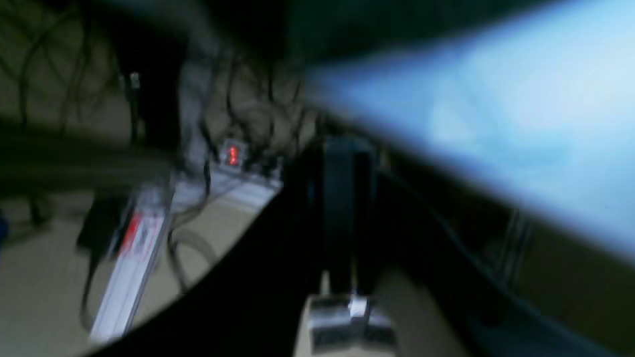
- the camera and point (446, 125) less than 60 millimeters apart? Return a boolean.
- false
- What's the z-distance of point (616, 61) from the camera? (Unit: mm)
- 162 millimeters.
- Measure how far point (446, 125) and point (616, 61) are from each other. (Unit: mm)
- My estimate is 92 millimeters.
